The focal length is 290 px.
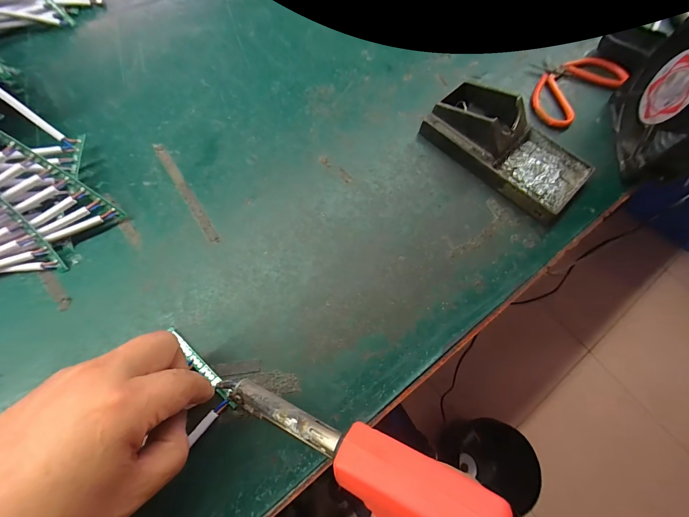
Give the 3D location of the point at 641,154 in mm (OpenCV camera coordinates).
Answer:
(298, -104, 294)

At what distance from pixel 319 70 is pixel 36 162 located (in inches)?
11.41

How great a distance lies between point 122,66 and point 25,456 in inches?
16.02

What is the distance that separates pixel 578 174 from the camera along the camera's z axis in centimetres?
29.7

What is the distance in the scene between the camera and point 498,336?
113.3 centimetres

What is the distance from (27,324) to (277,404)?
221mm

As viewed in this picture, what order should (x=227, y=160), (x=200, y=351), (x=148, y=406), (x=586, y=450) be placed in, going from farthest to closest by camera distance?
(x=586, y=450) > (x=227, y=160) > (x=200, y=351) > (x=148, y=406)

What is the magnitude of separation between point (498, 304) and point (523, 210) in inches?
4.11

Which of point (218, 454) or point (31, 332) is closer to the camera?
point (218, 454)

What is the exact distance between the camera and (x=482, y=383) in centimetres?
112.1

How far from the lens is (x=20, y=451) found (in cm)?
11.9

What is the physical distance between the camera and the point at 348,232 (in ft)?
0.899

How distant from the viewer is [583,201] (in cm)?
29.7

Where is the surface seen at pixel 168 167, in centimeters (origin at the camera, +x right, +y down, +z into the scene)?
(-17.5, -9.0, 29.3)

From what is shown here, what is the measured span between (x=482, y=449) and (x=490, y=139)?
88.2 centimetres

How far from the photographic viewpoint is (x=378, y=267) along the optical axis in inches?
10.24

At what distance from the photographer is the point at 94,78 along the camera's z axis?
1.113 ft

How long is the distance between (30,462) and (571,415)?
4.931 ft

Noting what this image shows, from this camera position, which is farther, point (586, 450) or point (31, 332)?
point (586, 450)

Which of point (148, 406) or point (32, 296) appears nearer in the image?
point (148, 406)

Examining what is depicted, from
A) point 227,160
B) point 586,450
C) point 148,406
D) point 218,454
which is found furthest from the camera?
point 586,450

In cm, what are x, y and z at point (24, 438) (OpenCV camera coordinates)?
(-13.3, 7.5, 12.2)

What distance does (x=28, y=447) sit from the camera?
4.71 inches
